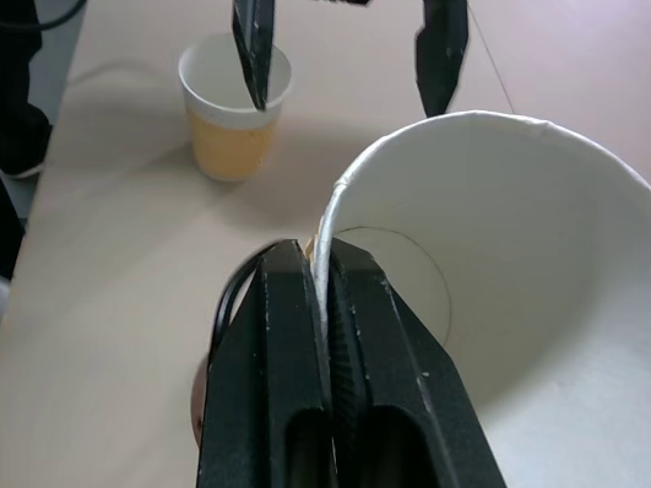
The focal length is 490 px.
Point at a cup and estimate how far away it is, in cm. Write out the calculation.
Location: (233, 134)
Opposite edges: (184, 93), (276, 123)
Span in the image = √((276 - 184)² + (123 - 93)²) = 97 px
Real span ≈ 6.1 cm
Distance = focal length × real span / span in the image = 490 × 6.1 / 97 = 30.8 cm
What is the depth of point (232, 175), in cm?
35.2
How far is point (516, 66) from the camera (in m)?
0.48
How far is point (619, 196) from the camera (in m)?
0.09
